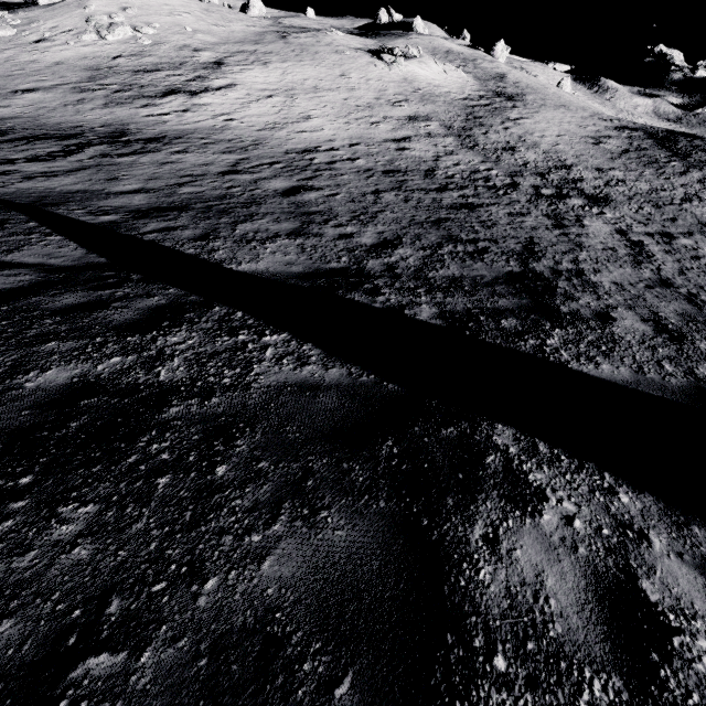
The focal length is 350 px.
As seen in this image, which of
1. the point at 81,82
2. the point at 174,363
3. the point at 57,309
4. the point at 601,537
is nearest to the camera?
the point at 601,537

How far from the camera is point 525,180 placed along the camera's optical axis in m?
17.5

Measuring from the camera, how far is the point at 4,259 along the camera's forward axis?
5.86m

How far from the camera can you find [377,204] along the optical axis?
11.8 m

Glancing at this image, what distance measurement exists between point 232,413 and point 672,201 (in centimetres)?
2367

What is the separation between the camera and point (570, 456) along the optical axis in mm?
3117

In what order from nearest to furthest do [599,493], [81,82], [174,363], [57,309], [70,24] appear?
1. [599,493]
2. [174,363]
3. [57,309]
4. [81,82]
5. [70,24]

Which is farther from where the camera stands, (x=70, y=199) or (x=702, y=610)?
(x=70, y=199)

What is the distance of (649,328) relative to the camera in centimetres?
632

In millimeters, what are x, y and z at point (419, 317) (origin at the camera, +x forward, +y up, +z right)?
(5551, 564, 1049)

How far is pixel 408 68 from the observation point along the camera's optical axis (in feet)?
109

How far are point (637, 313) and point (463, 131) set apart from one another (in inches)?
885

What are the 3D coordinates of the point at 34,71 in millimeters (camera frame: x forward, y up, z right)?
(21484, 17154, -19370)

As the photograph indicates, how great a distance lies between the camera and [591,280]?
8.17 m

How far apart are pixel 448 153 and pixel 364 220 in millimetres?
12762

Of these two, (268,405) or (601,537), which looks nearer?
(601,537)

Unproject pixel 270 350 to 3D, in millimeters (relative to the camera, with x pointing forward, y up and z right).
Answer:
(4102, 32, -955)

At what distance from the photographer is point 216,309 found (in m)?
4.81

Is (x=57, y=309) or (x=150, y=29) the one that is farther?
(x=150, y=29)

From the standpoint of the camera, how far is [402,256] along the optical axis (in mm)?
8172

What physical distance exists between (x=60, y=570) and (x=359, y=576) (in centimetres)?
145

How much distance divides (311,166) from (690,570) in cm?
1637

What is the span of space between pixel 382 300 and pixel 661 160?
2872 centimetres
